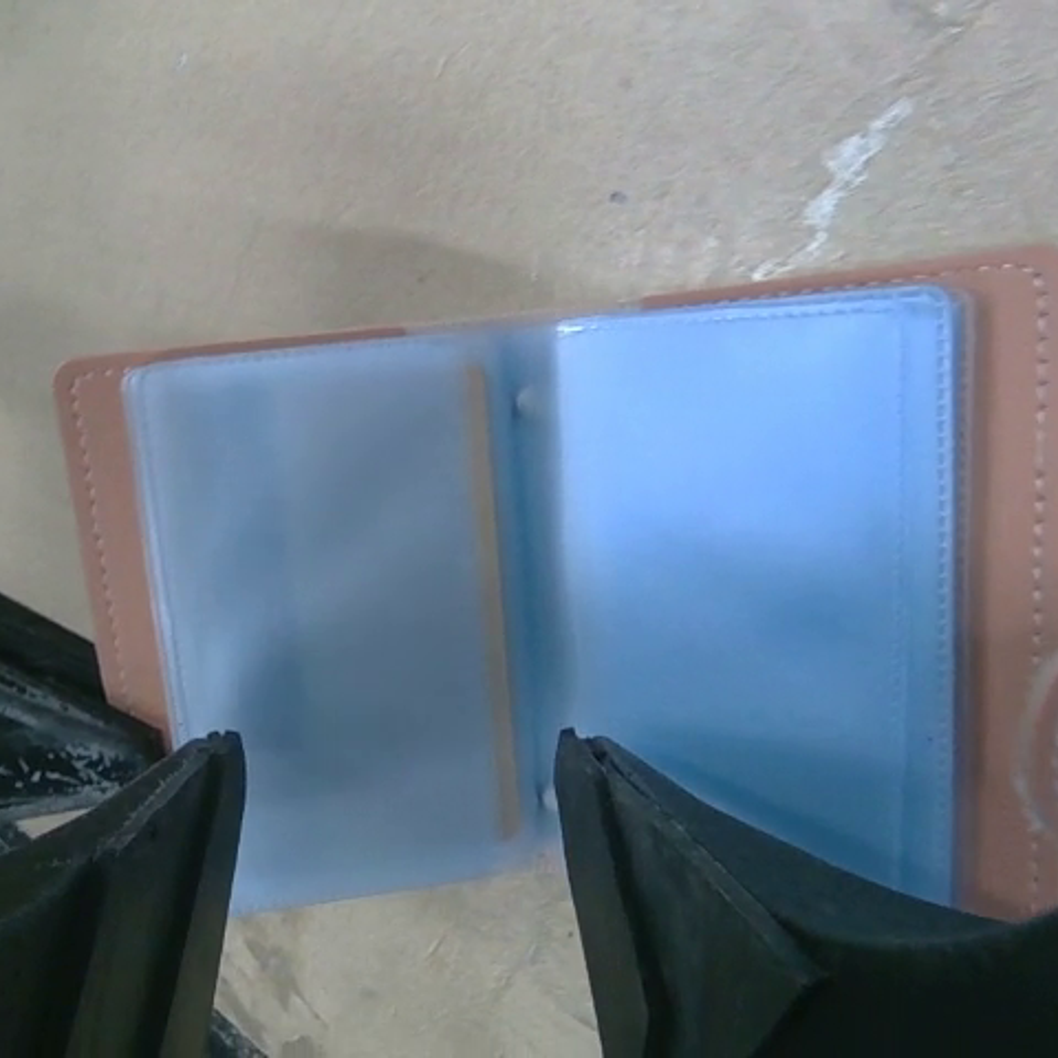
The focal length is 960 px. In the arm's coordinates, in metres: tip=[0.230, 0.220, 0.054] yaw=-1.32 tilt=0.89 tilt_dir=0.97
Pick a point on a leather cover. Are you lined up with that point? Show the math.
Leather cover: pixel (1017, 285)
Going straight down, the gripper lands at: (469, 682)
Gap right in the image ≈ 0.071 m
Gap up in the image ≈ 0.063 m
Image right, in the arm's axes = (cos(yaw), sin(yaw)) = (cos(-1.32), sin(-1.32)) = (0.248, -0.969)
Image up, in the arm's axes = (-sin(yaw), cos(yaw)) = (0.969, 0.248)
Move = gap right × image right + gap up × image up = 0.071 × (0.248, -0.969) + 0.063 × (0.969, 0.248) = (0.079, -0.053) m
Goal = tip + move = (0.230, 0.220) + (0.079, -0.053) = (0.309, 0.167) m
Distance to move = √(0.079² + (-0.053)²) = 0.095 m
Lined up (within 0.02 m)? 0.095 ≥ 0.02, so no
